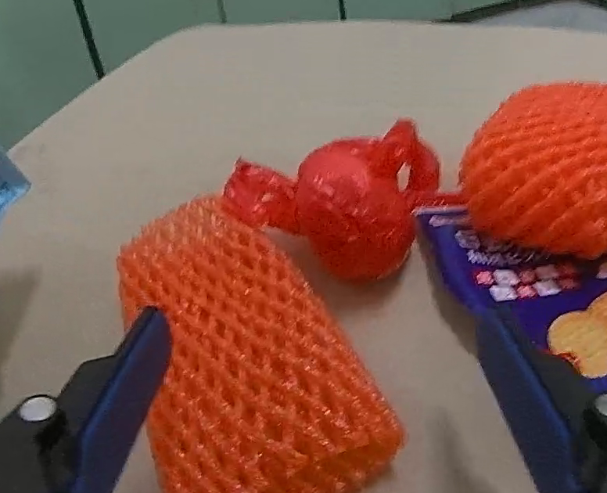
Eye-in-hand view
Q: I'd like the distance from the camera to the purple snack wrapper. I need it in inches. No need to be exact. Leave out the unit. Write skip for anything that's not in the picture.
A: 6
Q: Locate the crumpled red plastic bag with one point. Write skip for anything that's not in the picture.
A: (355, 218)
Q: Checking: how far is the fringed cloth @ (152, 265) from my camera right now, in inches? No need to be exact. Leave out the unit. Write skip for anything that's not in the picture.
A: skip
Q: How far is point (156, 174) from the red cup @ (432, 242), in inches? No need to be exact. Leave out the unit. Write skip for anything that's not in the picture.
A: skip
